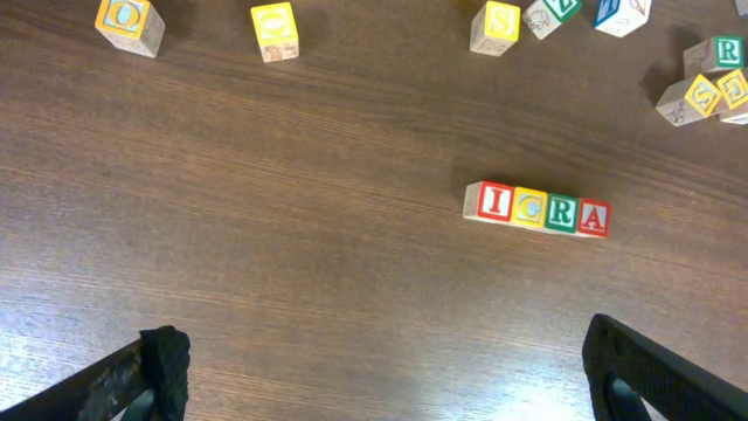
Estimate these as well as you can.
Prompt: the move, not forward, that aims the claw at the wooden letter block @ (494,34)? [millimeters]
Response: Right by 102 mm and up by 66 mm.

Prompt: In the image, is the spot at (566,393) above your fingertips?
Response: No.

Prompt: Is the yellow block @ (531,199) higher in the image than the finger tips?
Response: Yes.

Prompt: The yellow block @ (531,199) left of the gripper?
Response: No.

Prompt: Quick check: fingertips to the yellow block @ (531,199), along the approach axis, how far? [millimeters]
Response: Approximately 218 mm.

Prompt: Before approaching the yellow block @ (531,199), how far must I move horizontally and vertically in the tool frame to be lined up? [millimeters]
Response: Right by 131 mm and down by 58 mm.

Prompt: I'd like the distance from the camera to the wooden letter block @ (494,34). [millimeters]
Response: Approximately 317 mm.

